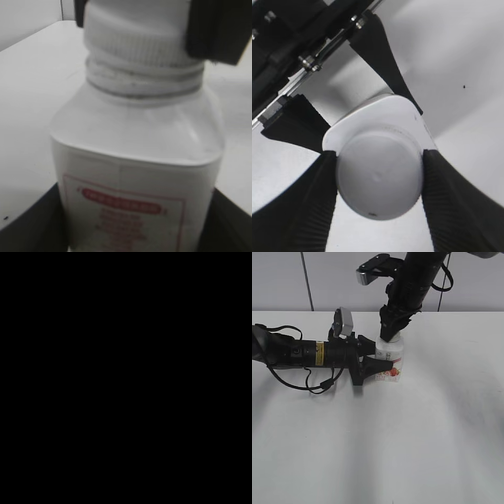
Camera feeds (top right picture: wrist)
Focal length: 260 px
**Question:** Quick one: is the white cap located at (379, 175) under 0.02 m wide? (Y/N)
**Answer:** N.

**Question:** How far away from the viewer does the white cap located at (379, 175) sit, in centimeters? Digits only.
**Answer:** 10.5

